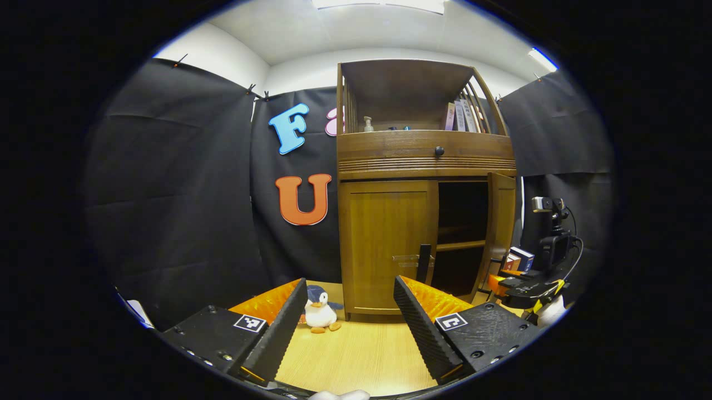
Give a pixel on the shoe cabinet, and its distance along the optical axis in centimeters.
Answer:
(423, 161), 43.4 centimeters

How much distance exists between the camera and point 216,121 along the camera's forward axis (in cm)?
54.6

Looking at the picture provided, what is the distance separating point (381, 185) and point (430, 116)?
63.7 cm

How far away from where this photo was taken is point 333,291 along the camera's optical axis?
851 mm

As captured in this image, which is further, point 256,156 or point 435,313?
point 256,156

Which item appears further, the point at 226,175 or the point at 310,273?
the point at 310,273

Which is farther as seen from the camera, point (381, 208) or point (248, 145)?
point (248, 145)

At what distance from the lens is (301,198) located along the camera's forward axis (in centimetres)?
93.0

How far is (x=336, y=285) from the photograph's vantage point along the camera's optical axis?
929 millimetres

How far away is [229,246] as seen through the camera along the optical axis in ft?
2.181

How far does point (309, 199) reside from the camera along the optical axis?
93.2 centimetres

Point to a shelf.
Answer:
(459, 244)

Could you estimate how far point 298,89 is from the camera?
91.2 cm

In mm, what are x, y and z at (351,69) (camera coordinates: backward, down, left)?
(-529, -609, 14)

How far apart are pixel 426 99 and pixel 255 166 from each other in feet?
3.295

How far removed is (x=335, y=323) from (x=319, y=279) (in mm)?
492

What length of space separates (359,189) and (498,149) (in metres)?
0.443

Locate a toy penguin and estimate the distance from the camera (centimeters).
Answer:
[319,309], 50.2 centimeters

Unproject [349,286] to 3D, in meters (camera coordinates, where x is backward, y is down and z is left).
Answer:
(-0.528, 0.317, 0.017)

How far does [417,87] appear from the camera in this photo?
2.053 ft

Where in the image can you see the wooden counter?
(361,355)
